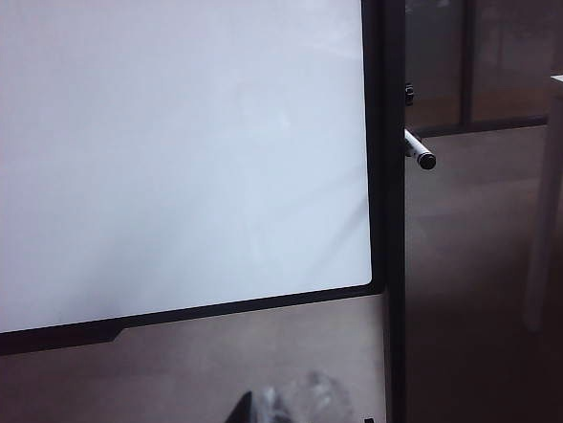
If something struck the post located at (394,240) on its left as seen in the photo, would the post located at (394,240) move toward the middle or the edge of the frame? the edge
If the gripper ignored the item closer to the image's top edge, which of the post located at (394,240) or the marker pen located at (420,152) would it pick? the post
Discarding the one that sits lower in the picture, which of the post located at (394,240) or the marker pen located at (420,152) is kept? the marker pen
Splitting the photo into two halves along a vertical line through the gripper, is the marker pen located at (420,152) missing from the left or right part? left
